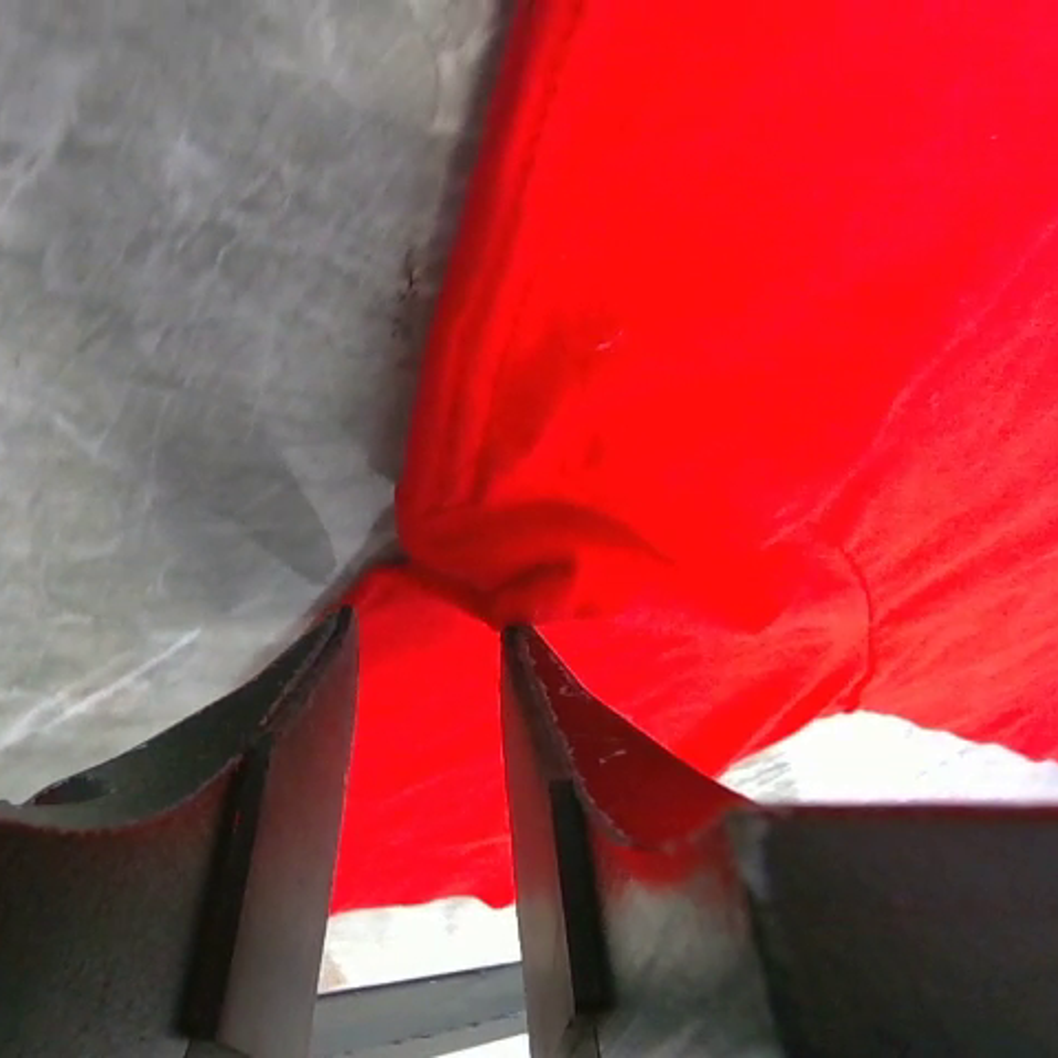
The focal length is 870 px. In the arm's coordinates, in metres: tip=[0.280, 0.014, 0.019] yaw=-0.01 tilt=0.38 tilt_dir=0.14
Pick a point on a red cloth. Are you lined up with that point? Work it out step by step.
Red cloth: at (796, 397)
Going straight down, the gripper lands at: (405, 586)
Gap right in the picture ≈ 0.072 m
Gap up in the picture ≈ 0.027 m
Picture right, in the arm's axes = (cos(yaw), sin(yaw)) = (cos(-0.01), sin(-0.01)) = (1.000, -0.010)
Picture up, in the arm's axes = (-sin(yaw), cos(yaw)) = (0.010, 1.000)
Move = gap right * picture right + gap up * picture up = 0.072 * (1.000, -0.010) + 0.027 * (0.010, 1.000) = (0.072, 0.026) m
Goal = tip + move = (0.280, 0.014) + (0.072, 0.026) = (0.352, 0.040) m
Length of the move = sqrt(0.072^2 + 0.026^2) = 0.077 m
Lined up (within 0.02 m)? 0.077 >= 0.02, so no
